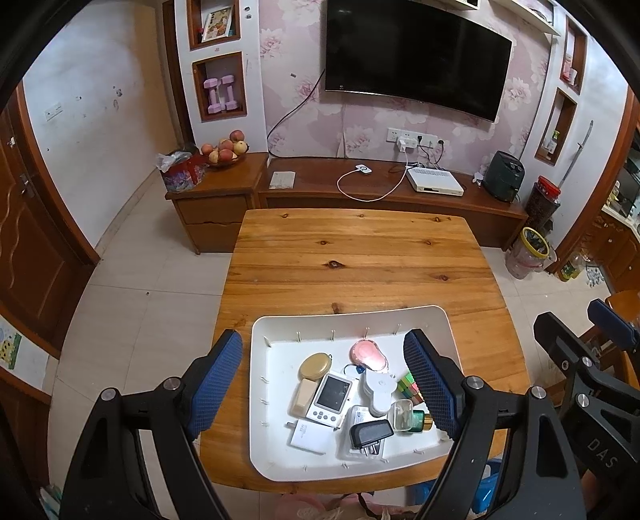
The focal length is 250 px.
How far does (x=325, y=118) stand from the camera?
3.981 ft

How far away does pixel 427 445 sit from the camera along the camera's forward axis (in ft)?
0.962

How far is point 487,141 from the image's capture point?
47.28 inches

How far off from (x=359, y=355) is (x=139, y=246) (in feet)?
5.731

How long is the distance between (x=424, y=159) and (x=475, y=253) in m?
1.079

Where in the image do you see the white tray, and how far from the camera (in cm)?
(351,320), 37.0 cm

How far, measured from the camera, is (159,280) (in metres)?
1.244

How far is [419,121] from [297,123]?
71.5 centimetres

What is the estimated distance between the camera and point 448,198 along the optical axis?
1203 mm

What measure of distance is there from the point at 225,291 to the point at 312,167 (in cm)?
107.3

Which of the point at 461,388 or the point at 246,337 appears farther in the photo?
the point at 246,337

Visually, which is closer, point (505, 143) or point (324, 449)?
point (324, 449)

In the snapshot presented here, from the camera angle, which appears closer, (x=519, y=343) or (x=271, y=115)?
(x=519, y=343)

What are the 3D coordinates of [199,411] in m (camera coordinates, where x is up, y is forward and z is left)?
(-0.051, 0.068, 0.043)

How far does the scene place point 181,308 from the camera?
3.729 feet

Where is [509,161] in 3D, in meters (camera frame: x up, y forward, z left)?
(0.655, 1.084, -1.159)

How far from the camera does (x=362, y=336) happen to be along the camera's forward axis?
41.6 cm

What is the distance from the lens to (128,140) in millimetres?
1474
